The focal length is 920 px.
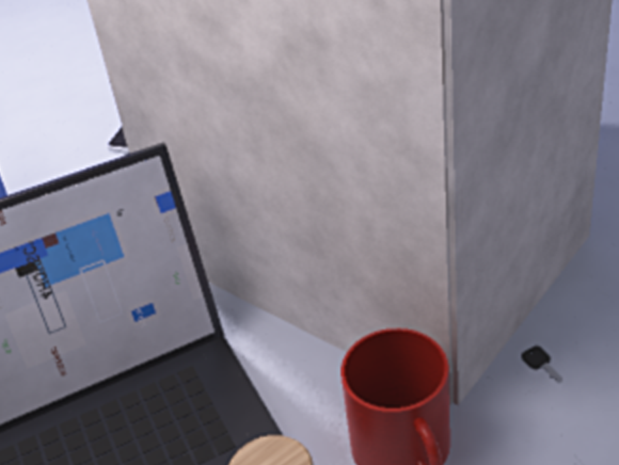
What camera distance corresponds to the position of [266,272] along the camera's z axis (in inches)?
36.74

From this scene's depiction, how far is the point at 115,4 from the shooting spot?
0.834 m

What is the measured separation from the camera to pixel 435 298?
77.9 cm

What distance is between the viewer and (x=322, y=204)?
0.806 metres

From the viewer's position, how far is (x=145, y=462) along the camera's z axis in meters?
0.839

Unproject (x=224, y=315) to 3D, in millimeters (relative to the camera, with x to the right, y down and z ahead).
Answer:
(-87, 86, 983)

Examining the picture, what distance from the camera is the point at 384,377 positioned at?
0.838 m

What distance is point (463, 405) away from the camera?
0.855 m

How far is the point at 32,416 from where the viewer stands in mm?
892

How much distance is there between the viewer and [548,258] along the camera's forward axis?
922 millimetres
